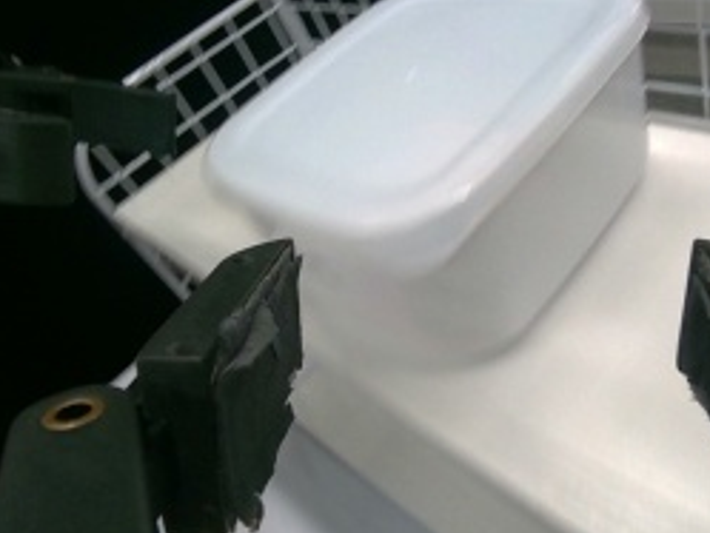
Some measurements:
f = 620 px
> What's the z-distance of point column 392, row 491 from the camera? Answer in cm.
In this image, the depth of point column 392, row 491 is roughly 38.8 cm.
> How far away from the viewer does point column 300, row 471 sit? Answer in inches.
Point column 300, row 471 sits 17.2 in from the camera.
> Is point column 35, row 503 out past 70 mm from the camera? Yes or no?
no
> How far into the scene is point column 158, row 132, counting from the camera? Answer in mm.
Along the camera's viewing axis, point column 158, row 132 is 244 mm out.
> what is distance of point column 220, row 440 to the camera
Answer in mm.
Looking through the camera, point column 220, row 440 is about 73 mm away.
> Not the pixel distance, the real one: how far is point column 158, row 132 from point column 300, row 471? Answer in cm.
distance from point column 158, row 132 to point column 300, row 471 is roughly 27.5 cm
